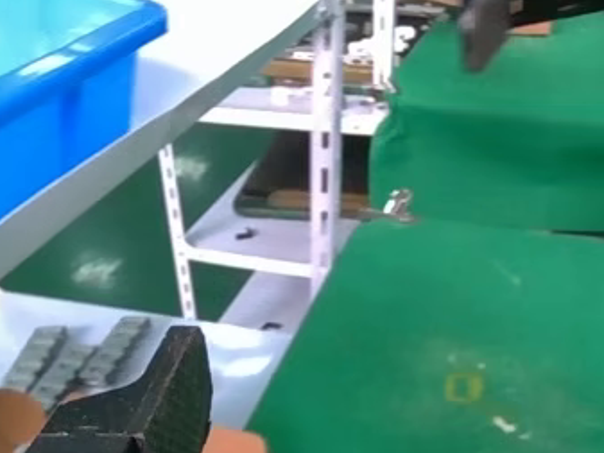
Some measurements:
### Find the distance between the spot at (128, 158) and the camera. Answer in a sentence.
That's 16.6 inches.

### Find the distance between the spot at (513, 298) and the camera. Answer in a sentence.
That's 29.4 inches.

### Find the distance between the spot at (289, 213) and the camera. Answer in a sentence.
That's 71.1 inches.

